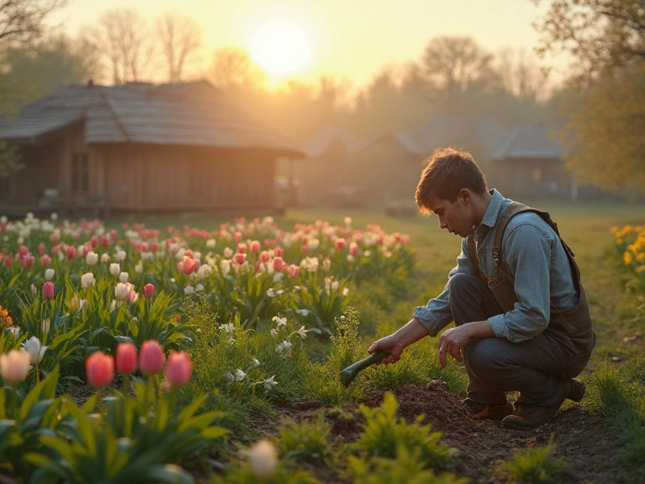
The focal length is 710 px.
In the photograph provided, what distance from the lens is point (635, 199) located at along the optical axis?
52.8 m

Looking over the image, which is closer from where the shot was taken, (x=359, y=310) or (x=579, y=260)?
(x=359, y=310)

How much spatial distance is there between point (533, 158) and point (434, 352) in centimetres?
4874

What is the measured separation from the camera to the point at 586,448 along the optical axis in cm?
419

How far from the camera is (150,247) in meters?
8.34

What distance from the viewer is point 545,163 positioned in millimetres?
52609

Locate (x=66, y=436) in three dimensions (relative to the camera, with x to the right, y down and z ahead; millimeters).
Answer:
(-1103, 839, 3079)

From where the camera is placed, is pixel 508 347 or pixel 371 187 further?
pixel 371 187

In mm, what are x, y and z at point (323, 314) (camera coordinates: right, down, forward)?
(10, 699, 6848)

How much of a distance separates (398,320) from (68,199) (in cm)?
1925

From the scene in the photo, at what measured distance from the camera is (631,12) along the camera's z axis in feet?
55.6

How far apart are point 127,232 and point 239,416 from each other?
601cm

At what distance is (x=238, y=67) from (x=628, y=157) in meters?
50.0

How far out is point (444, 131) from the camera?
191ft

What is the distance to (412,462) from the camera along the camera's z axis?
281cm

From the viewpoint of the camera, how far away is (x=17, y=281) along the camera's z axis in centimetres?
663

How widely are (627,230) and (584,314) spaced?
8160 mm

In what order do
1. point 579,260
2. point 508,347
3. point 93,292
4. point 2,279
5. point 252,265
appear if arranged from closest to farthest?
point 508,347, point 93,292, point 2,279, point 252,265, point 579,260

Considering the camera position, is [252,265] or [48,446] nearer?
[48,446]

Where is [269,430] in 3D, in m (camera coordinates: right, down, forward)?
(-0.30, 1.08, 4.07)

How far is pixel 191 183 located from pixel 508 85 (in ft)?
197

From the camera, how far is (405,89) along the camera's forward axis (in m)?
74.3

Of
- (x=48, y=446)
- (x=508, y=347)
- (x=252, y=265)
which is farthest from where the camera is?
(x=252, y=265)
